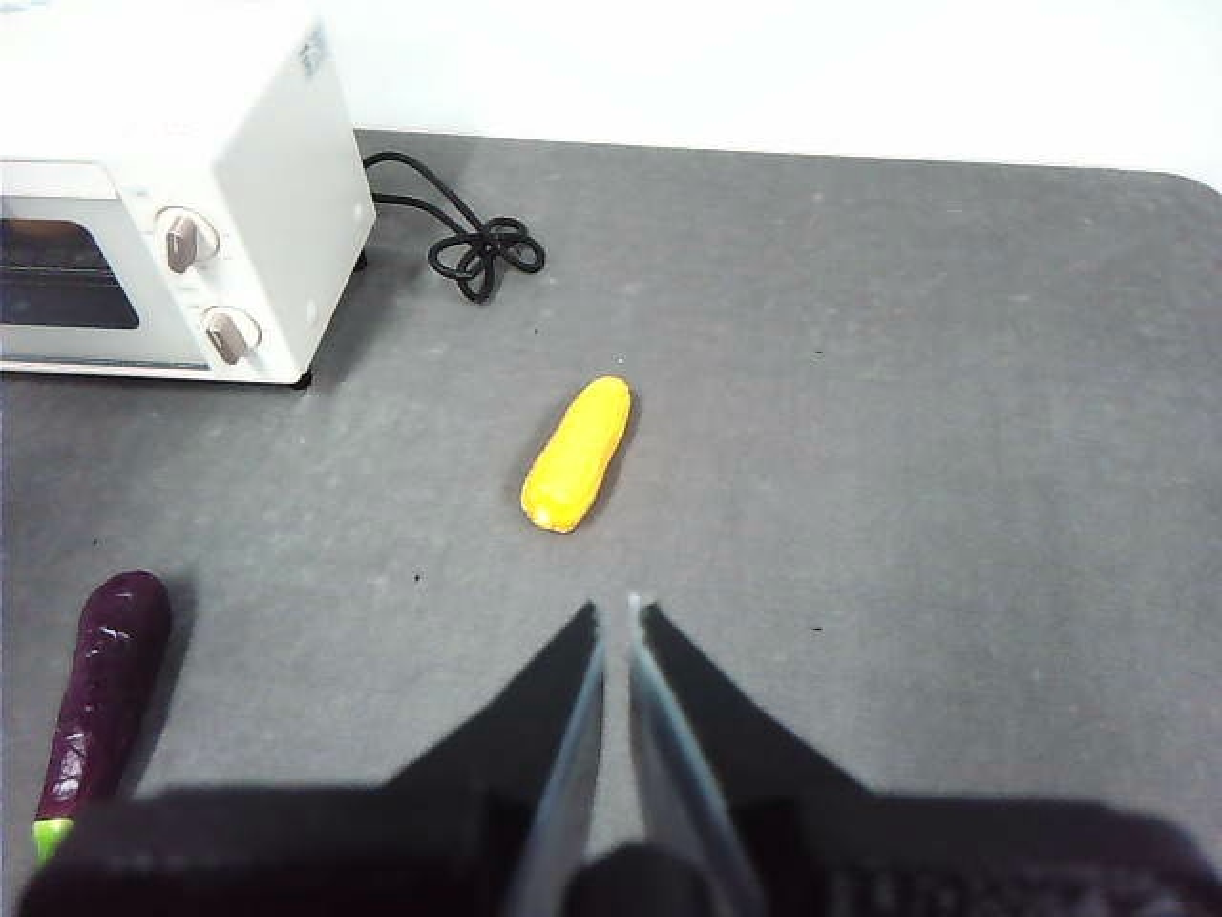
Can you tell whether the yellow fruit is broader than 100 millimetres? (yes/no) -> no
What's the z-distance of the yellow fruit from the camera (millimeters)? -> around 552 millimetres
